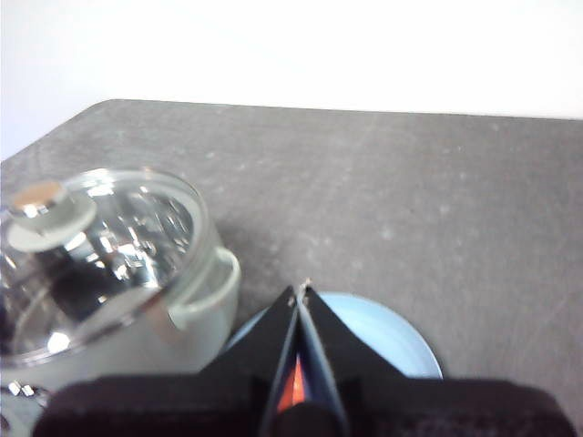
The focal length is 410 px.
- Under 800 millimetres from the camera, the plate near [382, 337]?
= yes
- The steamer near [118, 264] and the plate near [382, 337]: distance? Measure in millimeters. Number only.
= 303
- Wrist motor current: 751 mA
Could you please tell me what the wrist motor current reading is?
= The wrist motor current is 751 mA.
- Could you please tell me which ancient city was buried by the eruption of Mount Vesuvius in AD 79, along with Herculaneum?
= Pompeii.
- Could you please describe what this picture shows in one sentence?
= A robot's dark gripper is over a light blue plate with something orange-red on it, next to a pale pot with a glass lid on a dark grey surface.
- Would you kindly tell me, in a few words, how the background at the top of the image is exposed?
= Very bright and overexposed.
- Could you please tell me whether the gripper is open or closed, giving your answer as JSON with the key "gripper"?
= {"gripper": "closed"}
